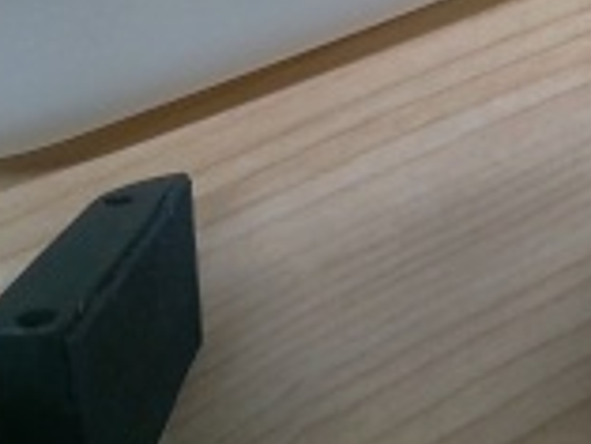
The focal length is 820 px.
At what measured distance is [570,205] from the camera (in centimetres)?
11.4

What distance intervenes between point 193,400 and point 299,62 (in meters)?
0.06

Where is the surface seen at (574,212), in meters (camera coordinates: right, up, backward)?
(0.040, 0.001, -0.114)

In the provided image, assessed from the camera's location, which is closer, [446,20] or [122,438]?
[122,438]

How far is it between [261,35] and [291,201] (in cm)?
2.4

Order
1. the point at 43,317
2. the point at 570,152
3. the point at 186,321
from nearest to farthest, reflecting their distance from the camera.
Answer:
the point at 43,317, the point at 186,321, the point at 570,152

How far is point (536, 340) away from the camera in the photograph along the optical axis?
0.11 m

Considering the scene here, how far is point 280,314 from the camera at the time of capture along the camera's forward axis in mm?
111

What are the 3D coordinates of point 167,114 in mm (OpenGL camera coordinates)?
(-19, 16, -127)

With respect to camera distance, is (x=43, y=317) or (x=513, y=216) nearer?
(x=43, y=317)

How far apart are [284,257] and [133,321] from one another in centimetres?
4.1

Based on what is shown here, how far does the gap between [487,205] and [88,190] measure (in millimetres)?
58

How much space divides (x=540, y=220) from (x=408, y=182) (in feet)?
0.06

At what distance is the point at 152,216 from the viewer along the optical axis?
84mm

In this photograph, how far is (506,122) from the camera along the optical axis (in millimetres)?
121

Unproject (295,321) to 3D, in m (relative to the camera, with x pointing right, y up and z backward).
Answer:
(0.000, -0.013, -0.110)

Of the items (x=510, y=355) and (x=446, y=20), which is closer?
(x=510, y=355)

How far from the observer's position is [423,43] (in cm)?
12.9

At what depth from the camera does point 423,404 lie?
10.4 cm

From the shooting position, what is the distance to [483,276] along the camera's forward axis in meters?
0.11

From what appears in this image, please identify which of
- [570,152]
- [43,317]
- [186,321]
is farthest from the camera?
[570,152]

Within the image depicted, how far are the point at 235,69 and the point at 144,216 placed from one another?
0.123ft

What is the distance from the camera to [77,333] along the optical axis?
66 millimetres
